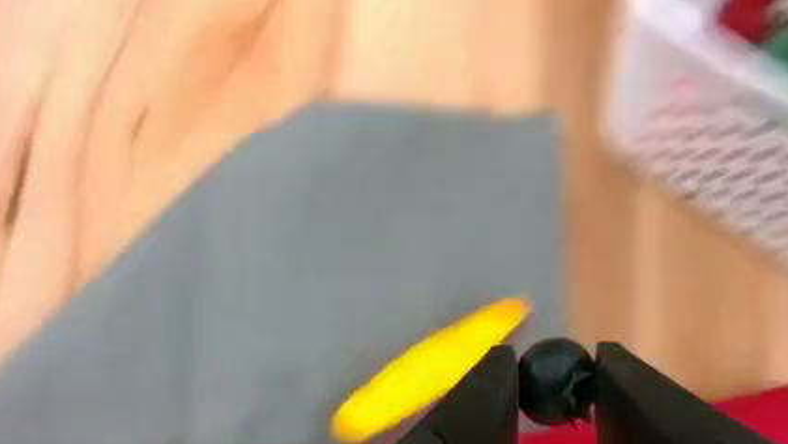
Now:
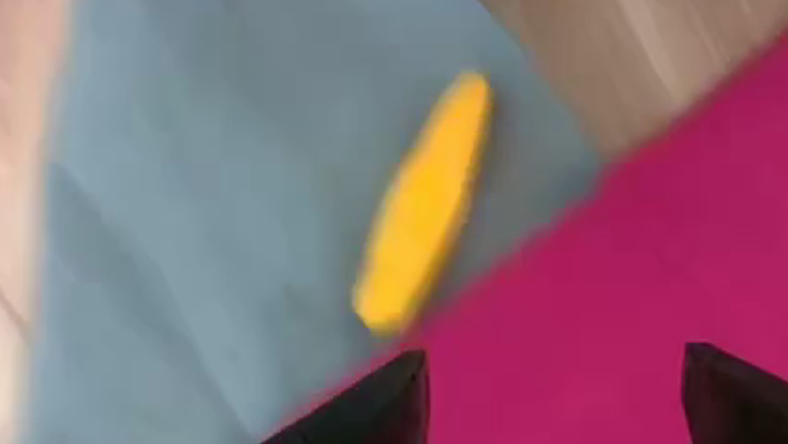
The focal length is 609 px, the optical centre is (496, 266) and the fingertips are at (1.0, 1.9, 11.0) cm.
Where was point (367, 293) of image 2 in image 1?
[353, 409]
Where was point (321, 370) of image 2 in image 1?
out of view
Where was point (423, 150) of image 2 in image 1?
[456, 334]
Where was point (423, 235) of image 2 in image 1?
[430, 383]
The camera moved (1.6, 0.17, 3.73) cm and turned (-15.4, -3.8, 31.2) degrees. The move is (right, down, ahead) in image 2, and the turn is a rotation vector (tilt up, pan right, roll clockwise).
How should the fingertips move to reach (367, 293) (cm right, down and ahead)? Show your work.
Same point in image 1: (353, 409)
Lens distortion: small
Corrected for the turn = (353, 409) rotated by (15.4, 3.8, -31.2) degrees = (445, 290)
Parallax in x = 445 - 367 = 78 px
Pixels from centre = 445 - 496 = -51 px
Depth = (focal length × move right - pixels from centre × move ahead) / parallax = (609 × 1.6 - (-51) × 3.73) / 78 = (974.4 - (-190.23)) / 78 = 1164.63 / 78 = 14.9 cm
Right of the camera = (x - centre x) × depth / focal length = (367 - 496) × 14.9 / 609 = -3.2 cm
Down from the camera = (y - centre y) × depth / focal length = (293 - 266) × 14.9 / 609 = 0.7 cm
From the fingertips = (right, down, depth) - fingertips = (-3.2, 0.7, 14.9) - (1.0, 1.9, 11.0) = (-4.2, -1.2, 3.9) cm
Would the fingertips close on that exact spot? no
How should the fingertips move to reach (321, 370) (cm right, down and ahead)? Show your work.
Same point in image 1: out of view, so can't triangulate
Depth ≈ 15.3 cm
Right of the camera = (x - centre x) × depth / focal length = (321 - 496) × 15.3 / 609 = -4.4 cm
Down from the camera = (y - centre y) × depth / focal length = (370 - 266) × 15.3 / 609 = 2.6 cm
From the fingertips = (right, down, depth) - fingertips = (-4.4, 2.6, 15.3) - (1.0, 1.9, 11.0) = (-5.4, 0.7, 4.3) cm
Would the fingertips close on that exact spot? no
